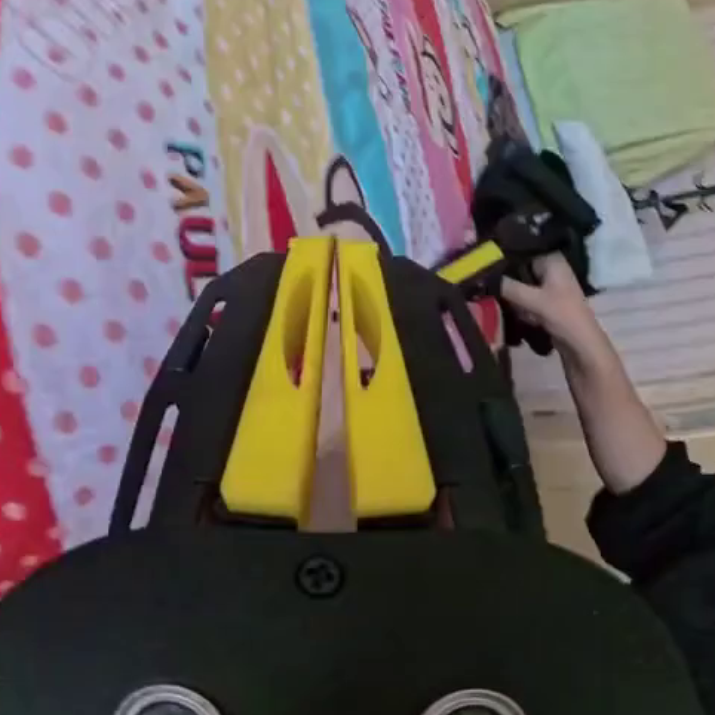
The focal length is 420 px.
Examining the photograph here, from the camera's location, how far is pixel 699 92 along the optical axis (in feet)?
4.99

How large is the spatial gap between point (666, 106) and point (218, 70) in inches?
99.44

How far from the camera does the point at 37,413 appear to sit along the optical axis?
130 mm

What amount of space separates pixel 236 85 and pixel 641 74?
250.8 cm

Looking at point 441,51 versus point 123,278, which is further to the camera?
point 441,51

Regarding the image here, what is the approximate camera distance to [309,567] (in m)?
0.06

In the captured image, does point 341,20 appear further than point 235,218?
Yes

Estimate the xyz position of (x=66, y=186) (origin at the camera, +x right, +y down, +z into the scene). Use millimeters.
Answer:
(-114, -60, 129)

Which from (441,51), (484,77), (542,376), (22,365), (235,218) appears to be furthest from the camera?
(542,376)

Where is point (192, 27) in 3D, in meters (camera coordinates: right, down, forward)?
(-0.095, -0.181, 0.175)

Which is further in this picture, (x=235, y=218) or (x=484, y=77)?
(x=484, y=77)

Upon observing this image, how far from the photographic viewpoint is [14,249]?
116 millimetres

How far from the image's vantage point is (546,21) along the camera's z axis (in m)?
1.67

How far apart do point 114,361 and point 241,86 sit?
0.18 meters

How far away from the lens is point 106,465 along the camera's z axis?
0.523 ft

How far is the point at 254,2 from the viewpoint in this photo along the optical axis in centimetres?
21.7

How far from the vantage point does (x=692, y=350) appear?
7.401ft

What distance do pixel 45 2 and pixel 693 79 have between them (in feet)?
9.07

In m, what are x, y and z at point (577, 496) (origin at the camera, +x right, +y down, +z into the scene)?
(0.761, 0.518, 1.359)

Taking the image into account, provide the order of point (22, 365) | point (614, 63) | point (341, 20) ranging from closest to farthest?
point (22, 365), point (341, 20), point (614, 63)

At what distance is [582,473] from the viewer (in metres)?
1.48

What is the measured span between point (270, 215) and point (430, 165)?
0.34 metres

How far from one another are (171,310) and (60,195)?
0.233 feet
